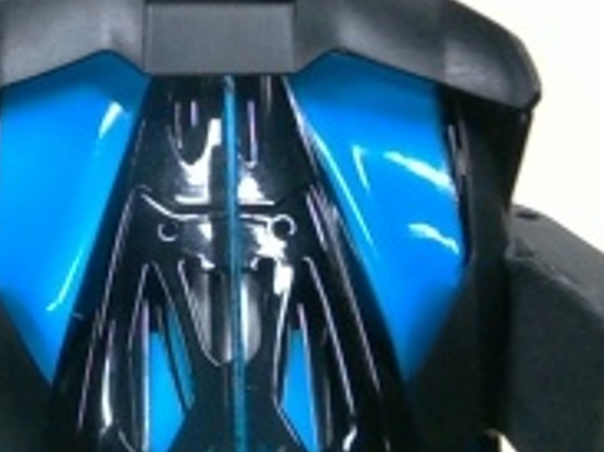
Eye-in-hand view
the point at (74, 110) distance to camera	72mm
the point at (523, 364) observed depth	82mm
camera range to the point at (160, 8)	73mm
